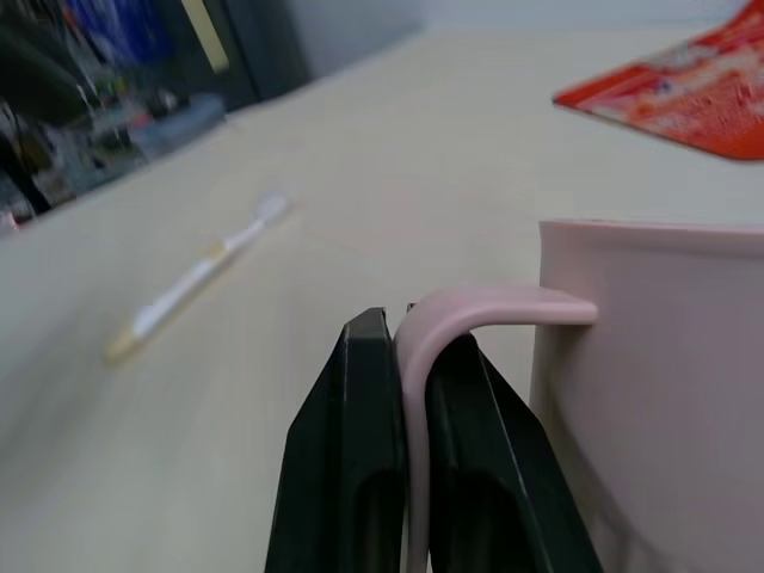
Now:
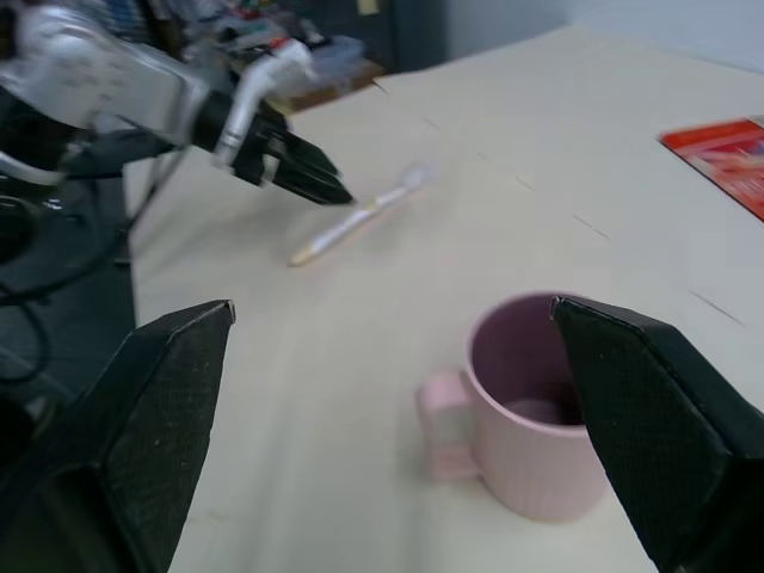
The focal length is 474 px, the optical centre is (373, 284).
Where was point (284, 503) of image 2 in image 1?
out of view
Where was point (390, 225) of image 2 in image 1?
[250, 271]
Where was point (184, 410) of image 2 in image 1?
on the gripper
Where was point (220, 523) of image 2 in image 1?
out of view
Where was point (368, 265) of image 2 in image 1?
[222, 334]
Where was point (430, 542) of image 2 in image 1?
out of view
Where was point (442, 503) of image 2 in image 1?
out of view
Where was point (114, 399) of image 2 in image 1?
on the gripper
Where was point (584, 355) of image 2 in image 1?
on the gripper
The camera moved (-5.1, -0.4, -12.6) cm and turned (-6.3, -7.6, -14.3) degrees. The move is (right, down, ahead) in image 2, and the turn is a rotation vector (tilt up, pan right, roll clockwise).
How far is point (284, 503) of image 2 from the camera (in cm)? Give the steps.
Same point in image 1: out of view, so can't triangulate
Depth by eye ~ 27.4 cm
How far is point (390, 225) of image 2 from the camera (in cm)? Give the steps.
Same point in image 1: (250, 271)
Lens distortion: small
Corrected for the turn = (250, 271) rotated by (6.3, 7.6, 14.3) degrees = (327, 198)
Parallax in x = 327 - 390 = -63 px
Pixels from centre = 327 - 373 = -46 px
Depth = (focal length * move right - pixels from centre * move ahead) / parallax = (474 * (-5.1) - (-46) * (-12.6)) / (-63) = (-2417.4 - 579.6) / (-63) = -2997 / (-63) = 47.6 cm
